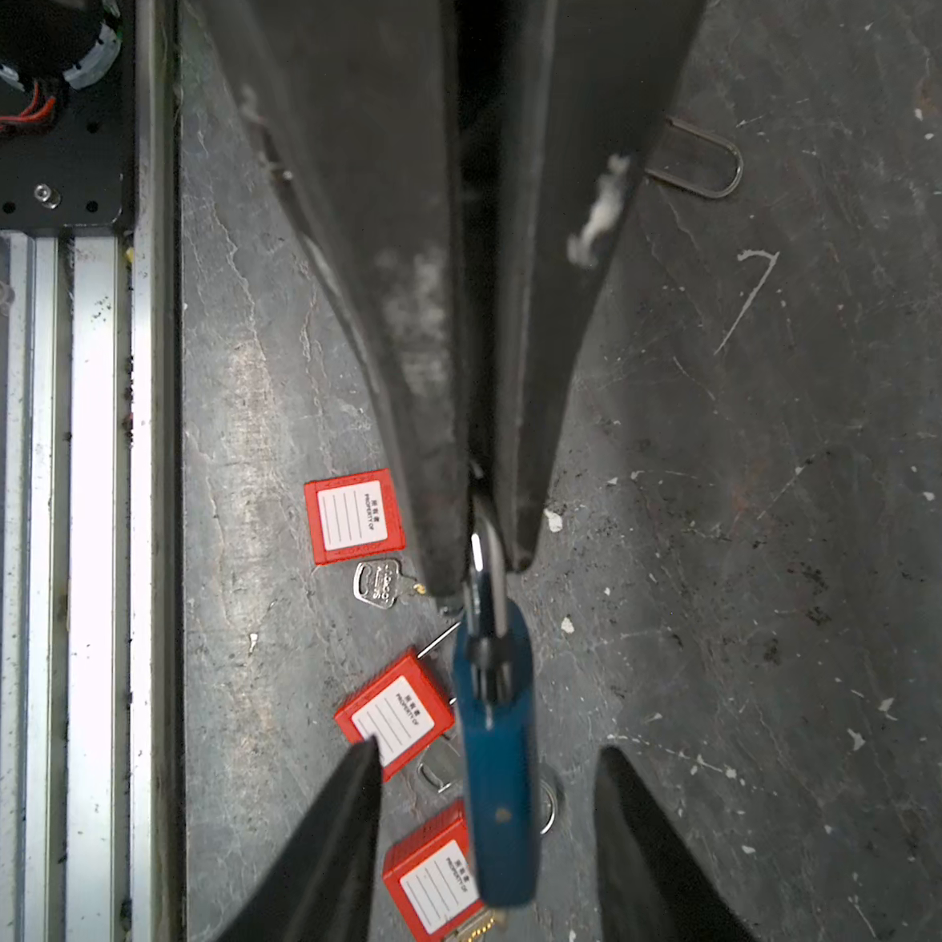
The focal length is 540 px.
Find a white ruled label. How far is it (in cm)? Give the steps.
Location: (389, 719)
Edges: (375, 696), (412, 745)
Size in pixels = sqrt((412 - 375)^2 + (745 - 696)^2) = 61 px
Real size: about 2.8 cm
Depth = focal length * real size / size in pixels = 540 * 2.8 / 61 = 24.8 cm
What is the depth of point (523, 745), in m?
0.084
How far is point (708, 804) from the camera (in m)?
0.284
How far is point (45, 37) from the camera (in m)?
0.257
